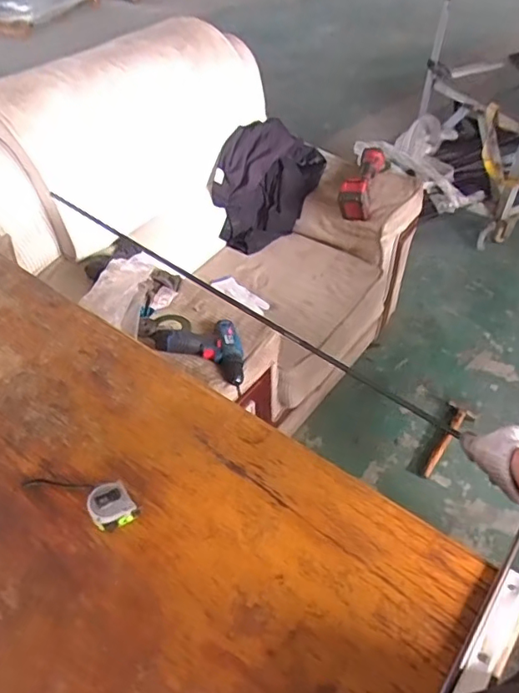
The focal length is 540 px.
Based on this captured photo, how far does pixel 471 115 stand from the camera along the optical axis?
2.31 meters

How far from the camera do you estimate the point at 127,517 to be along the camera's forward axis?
721 mm

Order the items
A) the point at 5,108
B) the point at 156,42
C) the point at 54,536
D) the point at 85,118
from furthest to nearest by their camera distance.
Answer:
the point at 156,42
the point at 85,118
the point at 5,108
the point at 54,536

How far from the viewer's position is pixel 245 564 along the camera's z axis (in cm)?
68.8

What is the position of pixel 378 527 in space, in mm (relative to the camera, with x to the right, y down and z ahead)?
(157, 238, 713)

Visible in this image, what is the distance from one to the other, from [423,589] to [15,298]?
34.07 inches

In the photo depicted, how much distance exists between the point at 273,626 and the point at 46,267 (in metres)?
1.15

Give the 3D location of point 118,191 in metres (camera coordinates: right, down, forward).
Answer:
(-0.415, -0.457, 1.596)

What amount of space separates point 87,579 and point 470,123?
236.6 centimetres

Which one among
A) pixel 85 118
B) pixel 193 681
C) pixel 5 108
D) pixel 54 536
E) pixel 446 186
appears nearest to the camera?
pixel 193 681

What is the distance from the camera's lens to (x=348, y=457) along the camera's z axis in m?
1.69

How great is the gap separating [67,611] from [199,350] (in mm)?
650

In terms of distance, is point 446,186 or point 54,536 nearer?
point 54,536

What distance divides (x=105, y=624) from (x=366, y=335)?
1290 millimetres

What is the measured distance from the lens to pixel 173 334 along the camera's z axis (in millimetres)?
1221

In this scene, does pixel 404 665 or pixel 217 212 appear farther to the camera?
pixel 217 212

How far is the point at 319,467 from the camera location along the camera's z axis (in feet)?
2.53

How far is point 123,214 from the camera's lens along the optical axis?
1681mm

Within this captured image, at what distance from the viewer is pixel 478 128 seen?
229.2 cm

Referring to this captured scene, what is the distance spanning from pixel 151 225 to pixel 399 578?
1359mm

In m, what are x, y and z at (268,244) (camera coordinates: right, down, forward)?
(0.028, -0.327, 1.729)

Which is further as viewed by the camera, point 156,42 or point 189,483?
point 156,42

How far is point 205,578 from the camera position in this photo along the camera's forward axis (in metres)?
0.68
